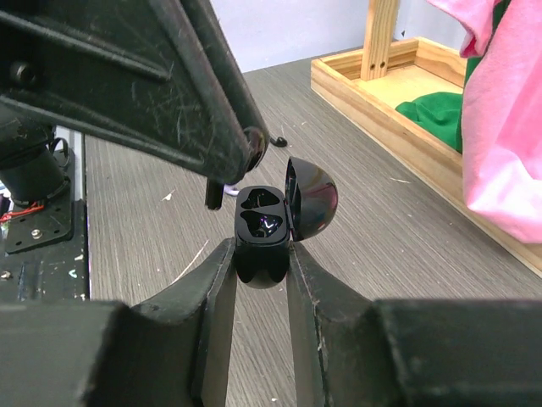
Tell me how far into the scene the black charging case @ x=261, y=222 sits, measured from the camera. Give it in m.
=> 0.127
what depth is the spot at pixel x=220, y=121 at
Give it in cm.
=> 9.8
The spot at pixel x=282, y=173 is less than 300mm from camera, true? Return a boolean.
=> false
